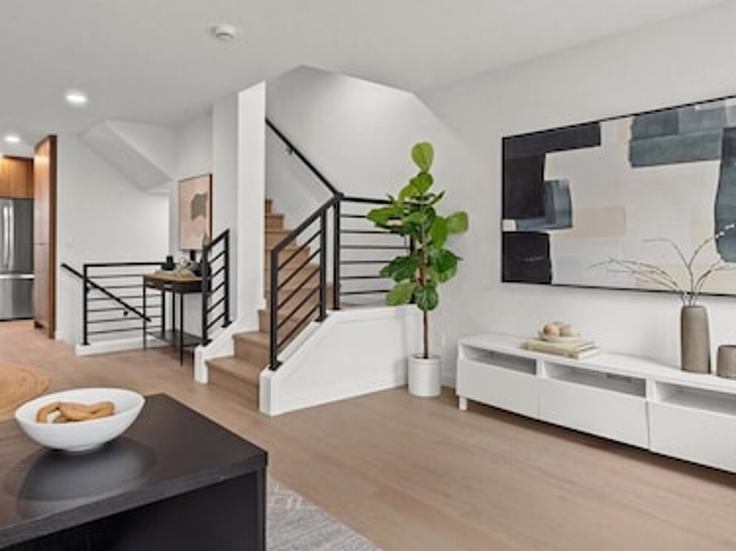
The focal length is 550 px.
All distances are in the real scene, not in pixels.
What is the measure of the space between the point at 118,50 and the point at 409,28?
2004 mm

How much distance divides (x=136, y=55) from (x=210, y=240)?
75.4 inches

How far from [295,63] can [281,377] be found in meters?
2.25

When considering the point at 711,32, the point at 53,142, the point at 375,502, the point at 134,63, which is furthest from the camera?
the point at 53,142

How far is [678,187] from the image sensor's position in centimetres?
321

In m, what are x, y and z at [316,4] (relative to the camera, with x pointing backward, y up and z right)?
(-2.93, 1.49, -0.29)

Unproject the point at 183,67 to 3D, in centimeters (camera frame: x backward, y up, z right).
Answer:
(-404, 160, -142)

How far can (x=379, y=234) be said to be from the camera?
5210 millimetres

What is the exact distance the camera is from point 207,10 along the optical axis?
299 centimetres

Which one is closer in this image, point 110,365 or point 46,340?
point 110,365

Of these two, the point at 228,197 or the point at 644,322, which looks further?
the point at 228,197

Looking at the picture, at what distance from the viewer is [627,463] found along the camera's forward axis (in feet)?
10.0

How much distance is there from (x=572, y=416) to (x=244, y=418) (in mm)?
2035

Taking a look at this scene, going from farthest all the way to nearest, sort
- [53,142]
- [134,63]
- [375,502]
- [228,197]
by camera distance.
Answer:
[53,142] → [228,197] → [134,63] → [375,502]

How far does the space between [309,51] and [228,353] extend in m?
2.59

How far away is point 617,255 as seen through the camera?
11.5 feet

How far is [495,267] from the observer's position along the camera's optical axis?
4.24 metres

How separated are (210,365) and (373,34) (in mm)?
2867

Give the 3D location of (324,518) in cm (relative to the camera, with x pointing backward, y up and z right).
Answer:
(-235, -101, -19)

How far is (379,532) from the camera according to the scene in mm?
2271

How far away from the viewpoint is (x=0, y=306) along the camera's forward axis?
7535 millimetres

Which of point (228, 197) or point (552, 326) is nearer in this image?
point (552, 326)

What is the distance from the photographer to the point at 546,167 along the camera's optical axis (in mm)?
3823
